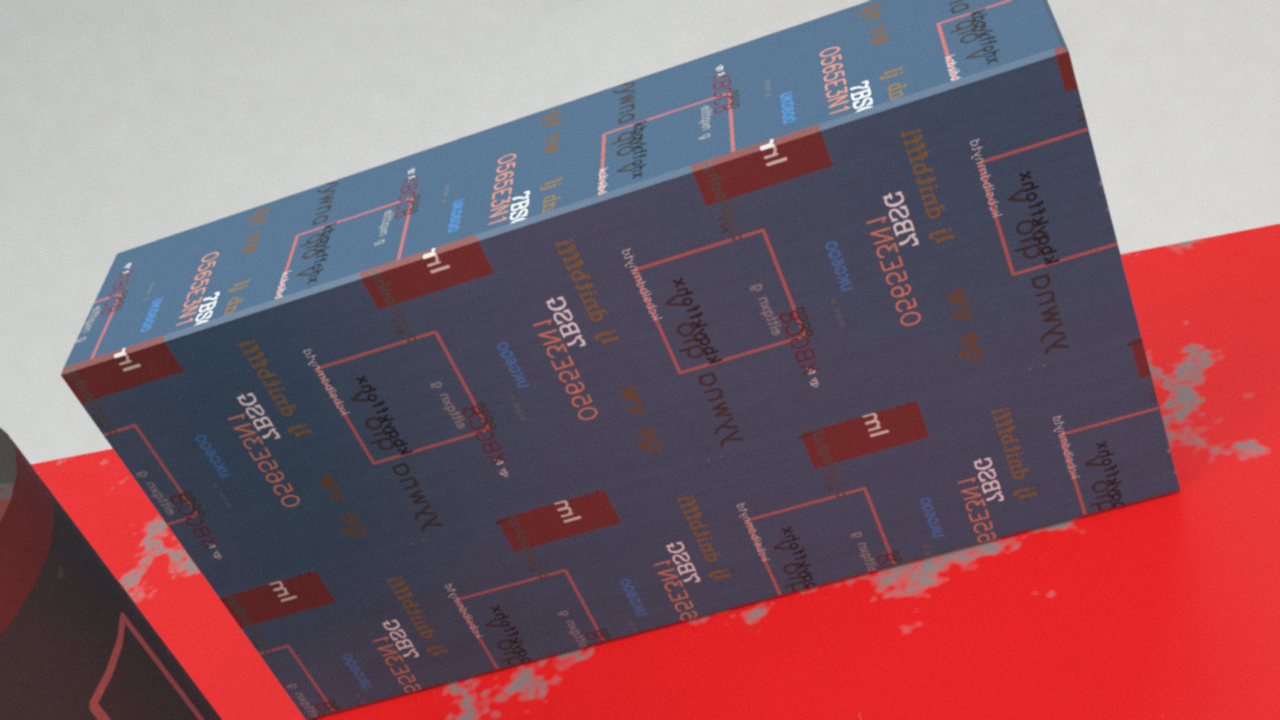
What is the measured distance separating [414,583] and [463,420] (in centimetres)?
4.0

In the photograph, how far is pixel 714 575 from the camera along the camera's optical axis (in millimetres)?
319

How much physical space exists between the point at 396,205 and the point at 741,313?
6.2cm

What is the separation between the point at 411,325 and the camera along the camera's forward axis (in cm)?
28.6

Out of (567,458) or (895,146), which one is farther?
(567,458)

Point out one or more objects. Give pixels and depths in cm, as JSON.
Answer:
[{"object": "box", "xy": [641, 354], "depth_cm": 28.9}]

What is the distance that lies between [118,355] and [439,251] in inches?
2.32

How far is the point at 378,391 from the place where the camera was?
0.295 m

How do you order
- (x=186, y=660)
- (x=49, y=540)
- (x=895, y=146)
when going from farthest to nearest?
(x=186, y=660), (x=895, y=146), (x=49, y=540)

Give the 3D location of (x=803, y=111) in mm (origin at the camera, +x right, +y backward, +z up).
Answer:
(25, -269, 39)

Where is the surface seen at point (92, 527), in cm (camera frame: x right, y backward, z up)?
(-13.5, -43.0, -4.1)

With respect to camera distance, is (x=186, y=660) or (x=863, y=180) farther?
(x=186, y=660)

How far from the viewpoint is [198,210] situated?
211.5 cm

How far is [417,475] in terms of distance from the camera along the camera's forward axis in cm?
30.5

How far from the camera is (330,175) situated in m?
2.055

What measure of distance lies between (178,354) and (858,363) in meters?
0.114

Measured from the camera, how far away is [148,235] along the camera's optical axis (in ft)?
6.927

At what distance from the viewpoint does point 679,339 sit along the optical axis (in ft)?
0.944
